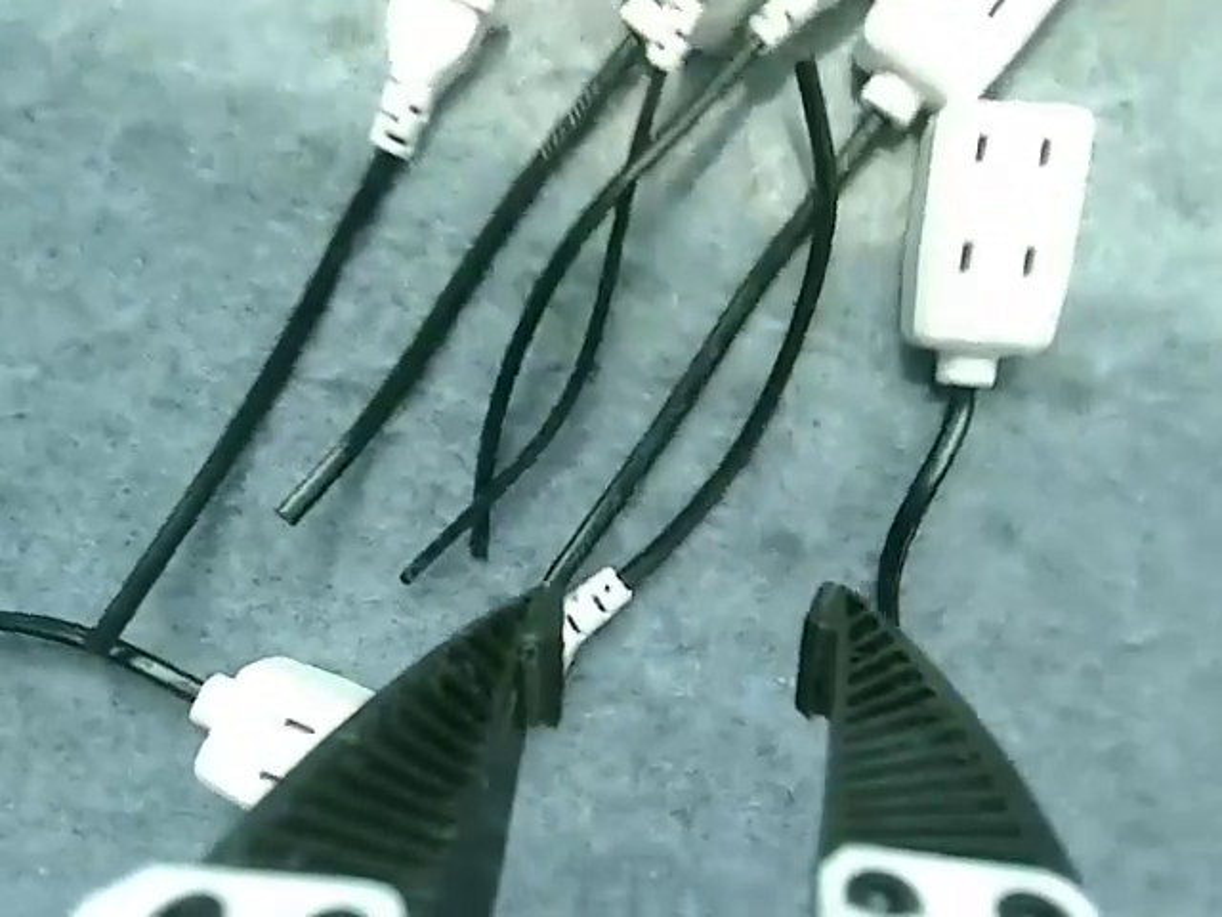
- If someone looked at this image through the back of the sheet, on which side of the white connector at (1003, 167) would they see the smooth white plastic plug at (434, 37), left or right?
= right
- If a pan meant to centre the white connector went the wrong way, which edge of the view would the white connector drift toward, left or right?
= right
